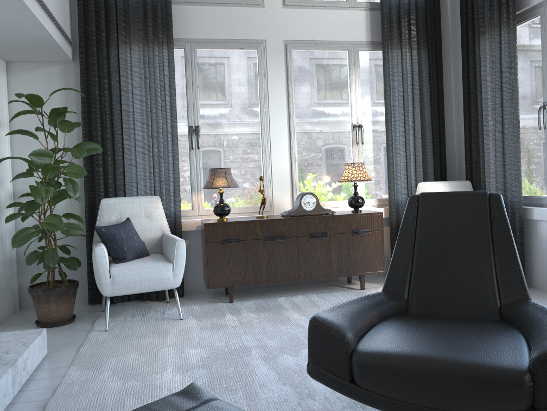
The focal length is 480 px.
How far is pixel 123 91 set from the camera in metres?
3.69

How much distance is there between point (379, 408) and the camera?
59.1 inches

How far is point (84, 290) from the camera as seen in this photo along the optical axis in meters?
3.82

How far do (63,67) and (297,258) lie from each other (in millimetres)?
2342

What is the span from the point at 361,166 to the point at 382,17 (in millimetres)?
1365

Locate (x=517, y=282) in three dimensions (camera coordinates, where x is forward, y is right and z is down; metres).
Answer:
(1.80, 0.91, 0.29)

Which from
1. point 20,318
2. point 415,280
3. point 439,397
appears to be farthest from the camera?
point 20,318

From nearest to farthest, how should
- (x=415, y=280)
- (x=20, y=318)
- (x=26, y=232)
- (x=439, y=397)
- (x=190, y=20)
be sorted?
1. (x=439, y=397)
2. (x=415, y=280)
3. (x=26, y=232)
4. (x=20, y=318)
5. (x=190, y=20)

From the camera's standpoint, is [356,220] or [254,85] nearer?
[356,220]

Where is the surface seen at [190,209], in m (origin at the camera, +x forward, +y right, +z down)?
(3.96, -0.68, 0.03)

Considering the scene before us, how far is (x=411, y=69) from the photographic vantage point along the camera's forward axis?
4.19 meters

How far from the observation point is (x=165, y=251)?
3453 mm

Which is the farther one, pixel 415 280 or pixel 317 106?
pixel 317 106

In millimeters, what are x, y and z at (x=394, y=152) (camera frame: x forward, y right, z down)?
(4179, 1059, -462)

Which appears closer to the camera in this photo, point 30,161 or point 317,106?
point 30,161

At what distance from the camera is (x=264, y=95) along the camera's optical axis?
4036mm

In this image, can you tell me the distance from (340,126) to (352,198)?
0.75m

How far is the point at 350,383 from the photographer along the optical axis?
1541 mm

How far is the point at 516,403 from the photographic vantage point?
1.32 metres

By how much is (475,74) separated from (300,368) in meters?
2.98

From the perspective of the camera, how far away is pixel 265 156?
160 inches

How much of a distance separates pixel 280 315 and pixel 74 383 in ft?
4.51

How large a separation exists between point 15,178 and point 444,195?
270 centimetres
